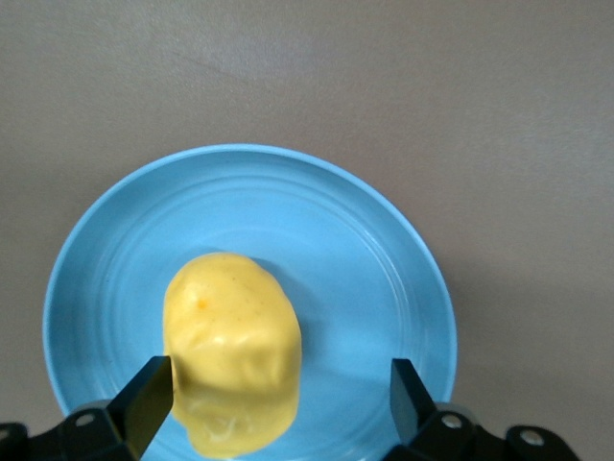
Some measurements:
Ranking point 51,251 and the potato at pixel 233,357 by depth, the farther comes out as point 51,251.
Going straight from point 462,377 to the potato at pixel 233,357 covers 0.129 m.
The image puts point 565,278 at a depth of 0.191 m.
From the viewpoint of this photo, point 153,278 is 0.193 m away.
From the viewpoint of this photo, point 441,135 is 0.182 m away.
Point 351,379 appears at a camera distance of 0.196 m.
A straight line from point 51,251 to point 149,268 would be 0.059 m long.
